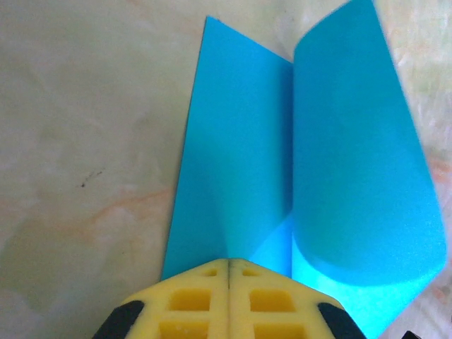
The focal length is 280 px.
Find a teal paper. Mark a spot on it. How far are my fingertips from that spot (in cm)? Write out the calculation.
Where the fingertips would meet: at (229, 256), depth ≈ 9.5 cm
Teal paper: at (358, 236), depth ≈ 7.7 cm
Ahead = object depth − fingertip depth = 7.7 − 9.5 = -1.8 cm
Right of the fingertips ≈ 3.6 cm
Down from the fingertips ≈ -1.1 cm
Total distance = √(ahead² + right² + down²) = √((-1.8)² + 3.6² + (-1.1)²) = 4.2 cm
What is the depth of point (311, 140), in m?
0.084
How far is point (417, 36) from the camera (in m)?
0.163
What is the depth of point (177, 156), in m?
0.075
